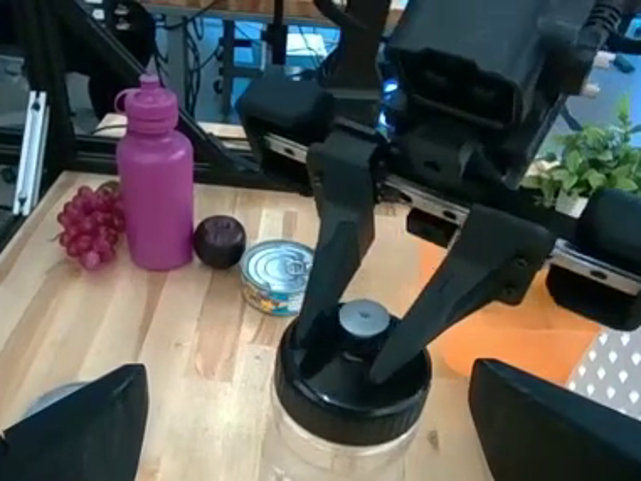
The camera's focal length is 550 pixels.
grip width for the pink bottle: 6.8 centimetres
longest side of the pink bottle: 19.3 centimetres
front-most of the black lid, the can at [278, 259]: the black lid
